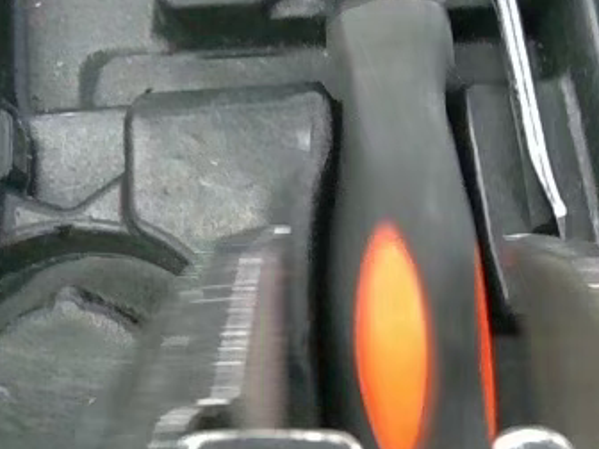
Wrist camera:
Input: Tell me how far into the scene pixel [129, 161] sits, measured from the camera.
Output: approximately 12.4 cm
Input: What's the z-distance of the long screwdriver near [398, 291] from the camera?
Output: approximately 9.9 cm
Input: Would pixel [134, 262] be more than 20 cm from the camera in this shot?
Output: no
